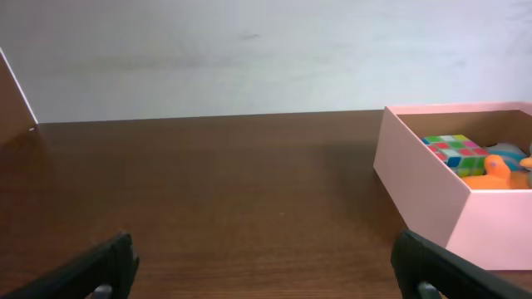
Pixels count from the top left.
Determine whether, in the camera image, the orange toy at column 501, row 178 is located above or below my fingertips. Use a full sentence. The orange toy at column 501, row 178 appears above the fingertips in the camera image.
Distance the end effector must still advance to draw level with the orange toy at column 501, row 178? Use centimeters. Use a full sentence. The approach-axis offset between the TCP and the orange toy at column 501, row 178 is 17.0cm.
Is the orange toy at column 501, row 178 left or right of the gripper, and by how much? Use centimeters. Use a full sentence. Lining my fingers up with the orange toy at column 501, row 178 takes a sideways move of 24.8cm to the right.
